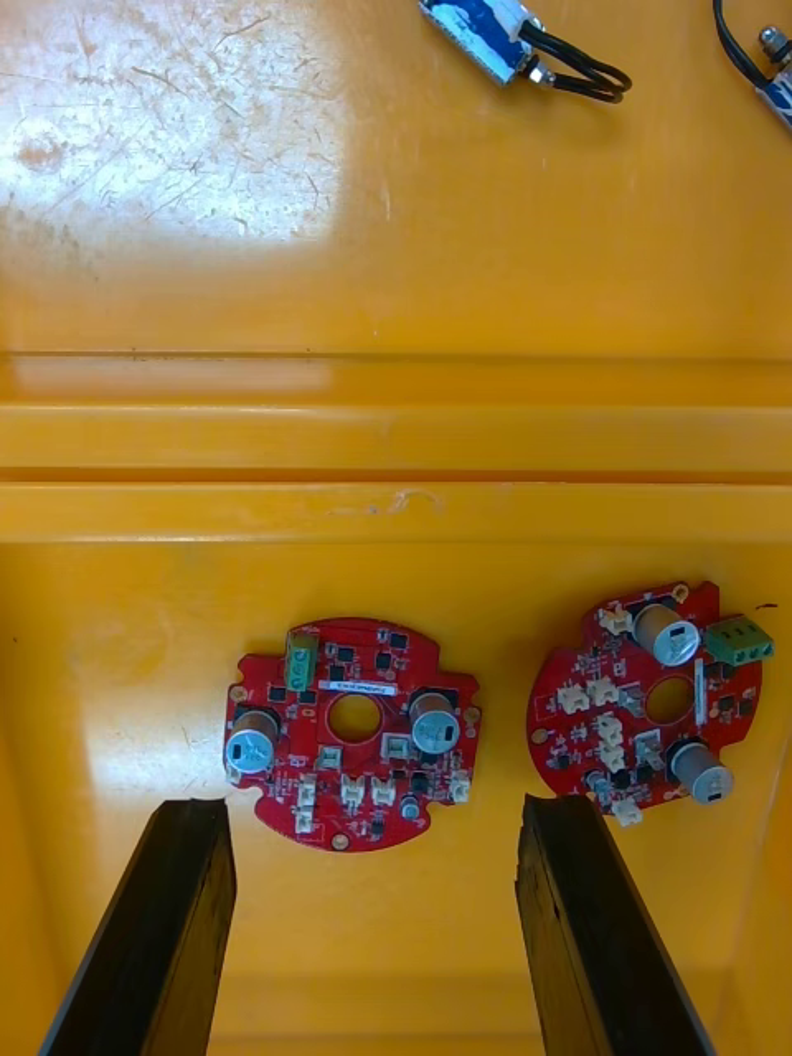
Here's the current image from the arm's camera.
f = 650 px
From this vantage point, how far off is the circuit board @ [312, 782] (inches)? 9in.
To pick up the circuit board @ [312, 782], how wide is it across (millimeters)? 91mm.
